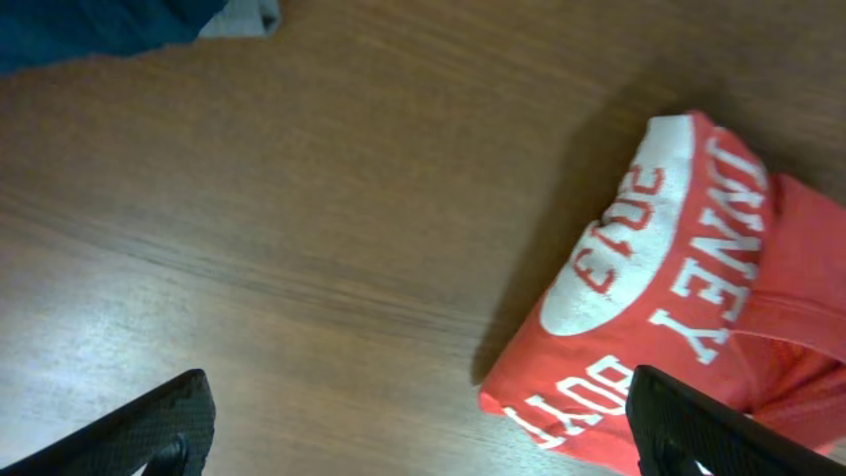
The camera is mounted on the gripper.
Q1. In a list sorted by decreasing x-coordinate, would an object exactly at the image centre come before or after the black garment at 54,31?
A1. before

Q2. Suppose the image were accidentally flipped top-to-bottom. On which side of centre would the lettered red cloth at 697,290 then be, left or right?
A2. right

